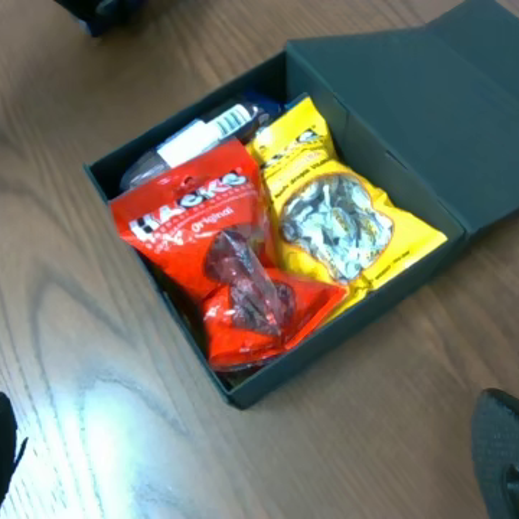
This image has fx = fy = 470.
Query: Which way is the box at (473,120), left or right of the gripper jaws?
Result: right
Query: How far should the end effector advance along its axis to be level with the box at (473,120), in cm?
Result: 31.3
